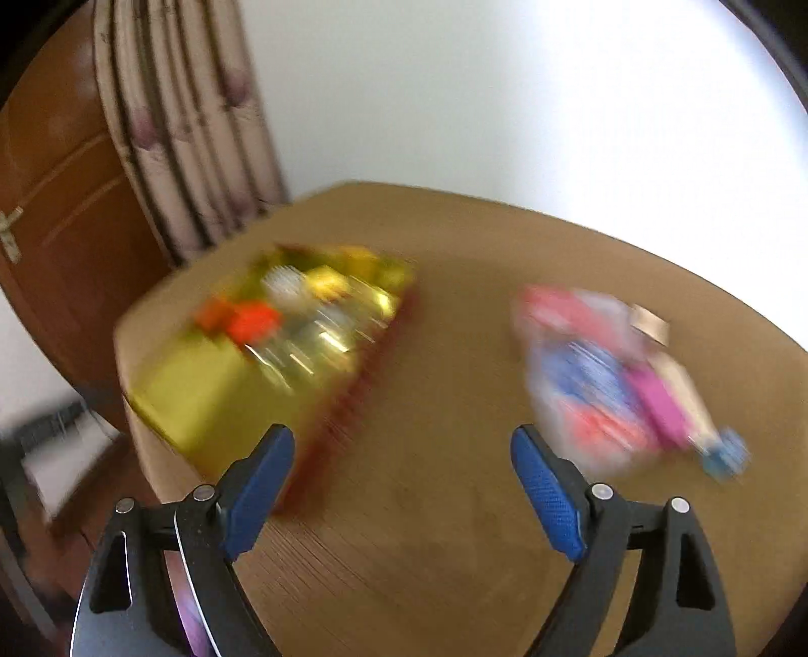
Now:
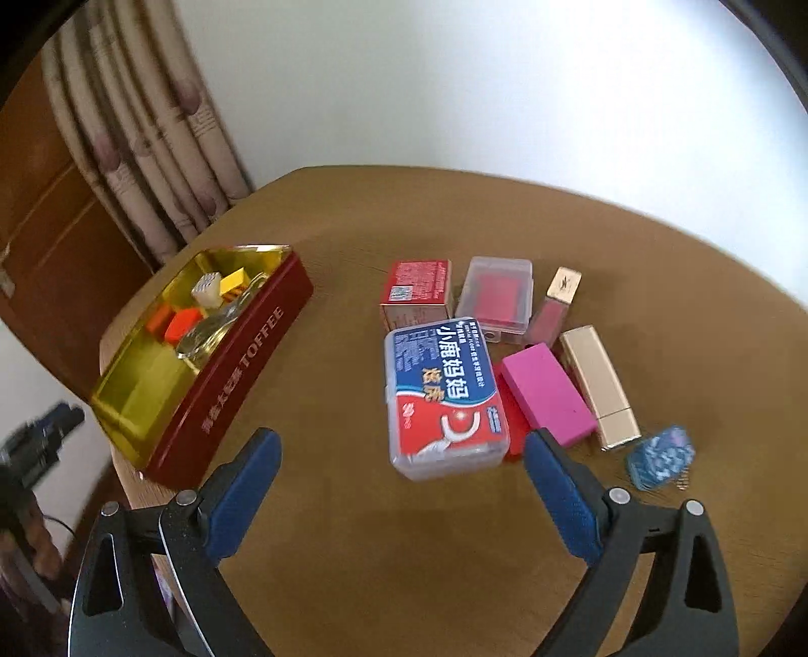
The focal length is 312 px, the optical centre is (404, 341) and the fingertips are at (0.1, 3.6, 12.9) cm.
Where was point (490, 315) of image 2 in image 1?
[610, 346]
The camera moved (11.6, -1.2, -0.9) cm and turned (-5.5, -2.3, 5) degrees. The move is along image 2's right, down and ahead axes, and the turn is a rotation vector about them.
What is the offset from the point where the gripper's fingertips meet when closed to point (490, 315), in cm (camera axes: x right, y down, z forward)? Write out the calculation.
Match in image 1: (610, 346)
Lens distortion: too large to triangulate
Depth ≈ 21.9 cm
Right of the camera ≈ 6.2 cm
Down from the camera ≈ -1.9 cm
From the fingertips = (right, down, depth) − fingertips = (6.2, -1.9, 21.9) − (0.1, 3.6, 12.9) = (6.1, -5.5, 9.0) cm
Would the fingertips close on that exact spot? no
